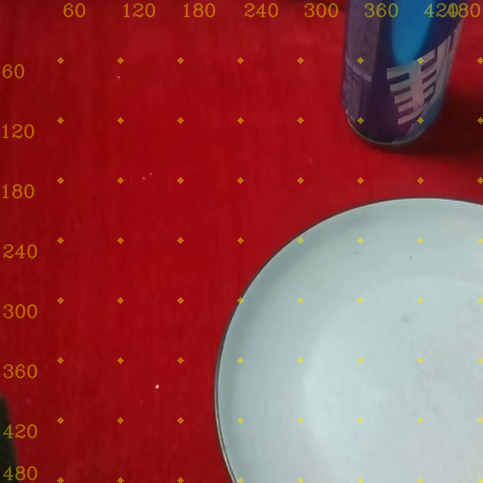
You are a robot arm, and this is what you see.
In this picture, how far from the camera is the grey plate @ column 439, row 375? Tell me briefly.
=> 0.306 meters from the camera.
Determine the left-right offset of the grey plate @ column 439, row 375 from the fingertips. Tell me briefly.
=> It's 0.078 meters right.
